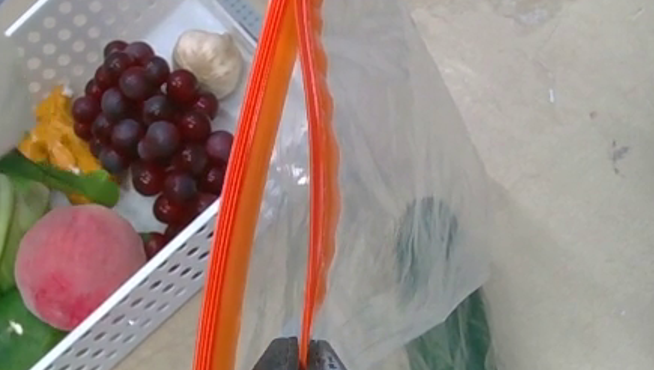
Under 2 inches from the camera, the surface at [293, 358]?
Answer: No.
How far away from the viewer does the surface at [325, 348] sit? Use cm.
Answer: 13.0 centimeters.
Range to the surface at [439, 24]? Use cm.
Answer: 43.9 centimeters.
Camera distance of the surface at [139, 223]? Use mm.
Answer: 442 millimeters.
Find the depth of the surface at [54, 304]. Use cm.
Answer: 34.5 centimeters.
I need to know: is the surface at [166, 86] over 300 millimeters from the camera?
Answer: Yes.
